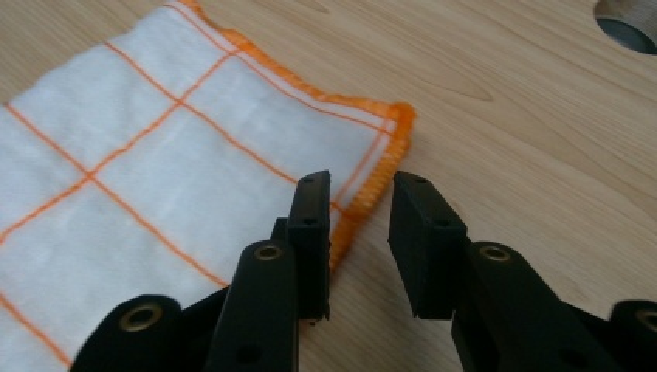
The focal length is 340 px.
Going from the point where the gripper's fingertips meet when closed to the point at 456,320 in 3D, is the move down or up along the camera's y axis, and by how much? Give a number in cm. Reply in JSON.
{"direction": "down", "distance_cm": 2.2}

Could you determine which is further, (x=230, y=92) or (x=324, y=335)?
(x=230, y=92)

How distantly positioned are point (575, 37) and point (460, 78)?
0.243 feet

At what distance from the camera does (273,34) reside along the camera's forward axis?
0.174 metres

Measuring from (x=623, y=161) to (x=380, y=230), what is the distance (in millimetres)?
115

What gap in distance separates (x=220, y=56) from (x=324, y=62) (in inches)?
1.94

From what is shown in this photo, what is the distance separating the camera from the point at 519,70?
168 mm

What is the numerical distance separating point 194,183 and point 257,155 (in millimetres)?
26

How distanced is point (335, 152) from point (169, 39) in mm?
91

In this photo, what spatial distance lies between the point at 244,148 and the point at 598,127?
0.528ft

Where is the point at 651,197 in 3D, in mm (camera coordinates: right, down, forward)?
(136, 4, 140)

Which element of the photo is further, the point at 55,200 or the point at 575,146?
the point at 575,146

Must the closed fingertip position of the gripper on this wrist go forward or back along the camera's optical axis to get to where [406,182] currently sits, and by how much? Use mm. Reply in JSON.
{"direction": "back", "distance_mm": 19}

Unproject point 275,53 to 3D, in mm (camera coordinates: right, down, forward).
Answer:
(-26, -67, 168)

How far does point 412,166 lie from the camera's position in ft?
0.470

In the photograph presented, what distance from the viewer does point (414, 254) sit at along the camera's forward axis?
0.271 ft

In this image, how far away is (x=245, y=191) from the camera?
0.129 meters

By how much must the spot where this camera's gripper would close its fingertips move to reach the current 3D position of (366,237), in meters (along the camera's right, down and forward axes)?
(0.006, 0.011, 0.017)

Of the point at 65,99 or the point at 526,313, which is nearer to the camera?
the point at 526,313

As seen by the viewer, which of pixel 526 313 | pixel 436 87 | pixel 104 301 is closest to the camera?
pixel 526 313

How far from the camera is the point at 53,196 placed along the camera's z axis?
0.396ft

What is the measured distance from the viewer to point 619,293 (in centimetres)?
12.3

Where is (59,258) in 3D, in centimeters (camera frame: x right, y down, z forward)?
(-9.2, 2.4, 11.4)

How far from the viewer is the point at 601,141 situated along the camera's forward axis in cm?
15.1

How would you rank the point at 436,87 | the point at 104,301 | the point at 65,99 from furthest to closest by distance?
the point at 436,87, the point at 65,99, the point at 104,301

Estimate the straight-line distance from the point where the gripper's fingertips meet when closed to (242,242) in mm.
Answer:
42

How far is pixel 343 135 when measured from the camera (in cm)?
14.0
